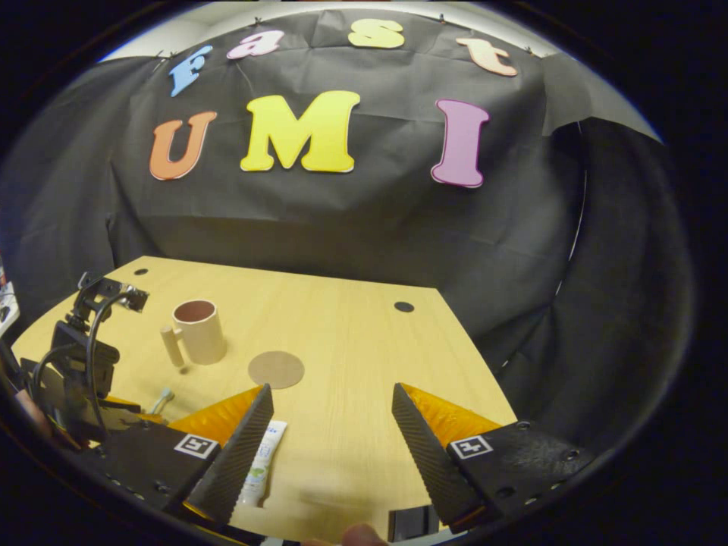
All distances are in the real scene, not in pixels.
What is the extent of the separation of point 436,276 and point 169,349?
2.309 ft

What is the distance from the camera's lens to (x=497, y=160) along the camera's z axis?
0.56 m

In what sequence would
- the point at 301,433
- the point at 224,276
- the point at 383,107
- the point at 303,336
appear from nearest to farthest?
the point at 301,433 → the point at 303,336 → the point at 383,107 → the point at 224,276

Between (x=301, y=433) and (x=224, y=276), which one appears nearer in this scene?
(x=301, y=433)

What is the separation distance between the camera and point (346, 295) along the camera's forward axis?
0.65 meters

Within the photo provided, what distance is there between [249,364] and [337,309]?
0.877 feet

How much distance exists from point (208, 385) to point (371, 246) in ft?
1.87

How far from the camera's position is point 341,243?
27.38 inches

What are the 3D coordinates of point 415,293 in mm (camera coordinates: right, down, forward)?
(157, 67, 716)

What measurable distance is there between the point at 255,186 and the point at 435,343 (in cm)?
65.7

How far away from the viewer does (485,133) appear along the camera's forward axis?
0.53 meters

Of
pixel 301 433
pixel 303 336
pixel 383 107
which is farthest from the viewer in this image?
pixel 383 107

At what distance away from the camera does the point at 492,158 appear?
1.836 ft

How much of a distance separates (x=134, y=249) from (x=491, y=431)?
3.753 feet

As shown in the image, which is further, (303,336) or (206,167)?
(206,167)

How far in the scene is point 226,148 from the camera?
55.8 centimetres

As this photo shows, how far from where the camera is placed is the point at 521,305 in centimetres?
68.3

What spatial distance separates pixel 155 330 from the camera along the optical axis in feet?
1.14

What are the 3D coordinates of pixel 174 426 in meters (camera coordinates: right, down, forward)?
(-0.085, 0.081, 0.063)

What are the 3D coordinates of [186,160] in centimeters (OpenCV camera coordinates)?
(-56.5, -43.4, 55.6)

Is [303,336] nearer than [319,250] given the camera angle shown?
Yes

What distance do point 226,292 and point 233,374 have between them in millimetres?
312

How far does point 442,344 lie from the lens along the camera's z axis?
474 millimetres
